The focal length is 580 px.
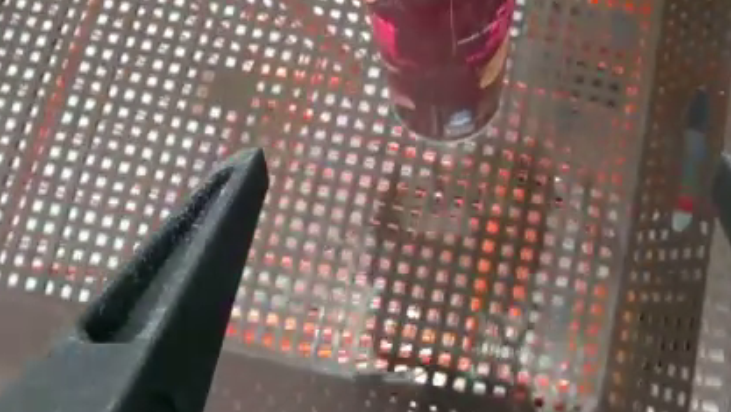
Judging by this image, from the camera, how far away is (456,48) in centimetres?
20.8

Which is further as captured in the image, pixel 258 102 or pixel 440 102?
pixel 258 102

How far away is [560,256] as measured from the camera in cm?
31.1

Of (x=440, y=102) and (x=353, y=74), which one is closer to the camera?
(x=440, y=102)

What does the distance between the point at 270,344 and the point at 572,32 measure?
0.253 meters

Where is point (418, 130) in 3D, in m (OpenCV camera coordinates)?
(0.030, -0.042, 0.320)

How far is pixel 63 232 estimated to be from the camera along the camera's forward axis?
35.5 cm

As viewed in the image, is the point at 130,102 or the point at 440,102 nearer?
the point at 440,102

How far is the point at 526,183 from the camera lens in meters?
0.321

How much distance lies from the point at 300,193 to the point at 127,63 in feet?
0.443

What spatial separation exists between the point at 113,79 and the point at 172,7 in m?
0.057

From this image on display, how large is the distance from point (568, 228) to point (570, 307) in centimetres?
4.4

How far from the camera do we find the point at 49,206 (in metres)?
0.357

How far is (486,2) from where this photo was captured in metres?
0.181

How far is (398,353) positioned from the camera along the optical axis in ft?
1.035

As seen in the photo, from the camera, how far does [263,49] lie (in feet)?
1.172

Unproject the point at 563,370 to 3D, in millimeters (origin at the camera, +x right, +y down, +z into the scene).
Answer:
(108, 90, 300)

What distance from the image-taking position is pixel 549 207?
1.040ft

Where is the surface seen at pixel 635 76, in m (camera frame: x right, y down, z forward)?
(0.162, -0.078, 0.324)

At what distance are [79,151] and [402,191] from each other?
0.629ft

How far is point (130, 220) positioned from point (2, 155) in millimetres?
88
